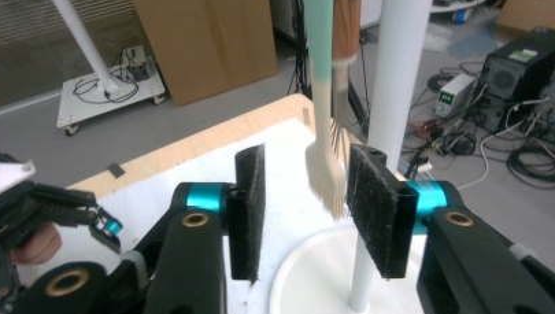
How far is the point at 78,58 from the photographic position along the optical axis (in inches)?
85.26

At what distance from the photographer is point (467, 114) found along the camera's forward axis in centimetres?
143.9

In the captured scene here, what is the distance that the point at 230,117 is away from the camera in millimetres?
1752

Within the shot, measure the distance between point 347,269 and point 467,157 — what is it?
4.049 feet

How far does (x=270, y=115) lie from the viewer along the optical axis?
0.68 meters

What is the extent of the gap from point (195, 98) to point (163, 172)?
144.9cm

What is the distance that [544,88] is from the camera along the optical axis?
49.43 inches

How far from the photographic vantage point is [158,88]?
1.94 meters

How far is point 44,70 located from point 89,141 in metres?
0.85

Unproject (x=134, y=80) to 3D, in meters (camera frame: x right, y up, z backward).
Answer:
(-0.982, 0.529, -2.045)

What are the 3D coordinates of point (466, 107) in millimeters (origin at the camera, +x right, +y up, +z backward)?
(917, 239, -1437)

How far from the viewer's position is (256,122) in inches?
26.15

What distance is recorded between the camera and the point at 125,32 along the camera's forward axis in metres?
2.12

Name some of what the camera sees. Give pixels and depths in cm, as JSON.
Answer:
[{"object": "brown-handled utensil", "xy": [346, 28], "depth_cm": 15.4}, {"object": "tall pole", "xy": [399, 65], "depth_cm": 13.0}]

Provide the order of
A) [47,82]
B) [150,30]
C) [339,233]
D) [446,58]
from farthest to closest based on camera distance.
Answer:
1. [47,82]
2. [446,58]
3. [150,30]
4. [339,233]

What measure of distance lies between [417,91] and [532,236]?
967 millimetres

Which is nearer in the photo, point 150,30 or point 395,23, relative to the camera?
point 395,23

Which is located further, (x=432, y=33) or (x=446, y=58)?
(x=432, y=33)
